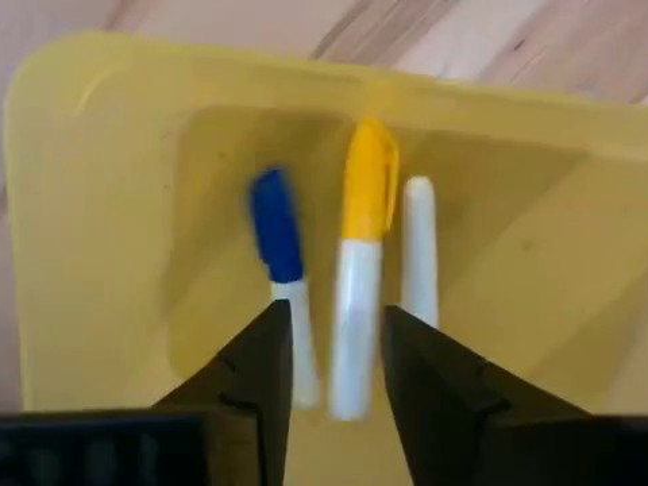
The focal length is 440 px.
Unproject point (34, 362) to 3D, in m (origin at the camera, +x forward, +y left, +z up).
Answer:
(0.167, 0.116, -0.048)

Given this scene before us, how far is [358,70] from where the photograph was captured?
0.14 m

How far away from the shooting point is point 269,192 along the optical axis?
0.14 m

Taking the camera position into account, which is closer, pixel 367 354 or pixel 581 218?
pixel 367 354

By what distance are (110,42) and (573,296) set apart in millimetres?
176

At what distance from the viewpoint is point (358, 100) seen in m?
0.14

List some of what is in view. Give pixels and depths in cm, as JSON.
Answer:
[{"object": "yellow-capped marker", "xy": [365, 203], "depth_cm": 11.8}, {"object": "blue-capped marker", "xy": [273, 235], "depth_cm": 13.8}, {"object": "yellow tray", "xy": [84, 203], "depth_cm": 14.9}]

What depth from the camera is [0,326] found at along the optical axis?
0.16 m

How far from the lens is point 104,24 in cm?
13.3

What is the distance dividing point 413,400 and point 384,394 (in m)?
0.09

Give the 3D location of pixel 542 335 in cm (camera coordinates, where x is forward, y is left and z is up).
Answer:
(16.0, -7.8, -3.3)

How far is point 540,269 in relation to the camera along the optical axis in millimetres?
154

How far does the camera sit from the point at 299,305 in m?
0.14

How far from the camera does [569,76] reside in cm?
13.7

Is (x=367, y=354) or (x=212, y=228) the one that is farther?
(x=212, y=228)

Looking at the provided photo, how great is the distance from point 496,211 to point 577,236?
29 mm

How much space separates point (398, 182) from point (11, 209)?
13.6 cm
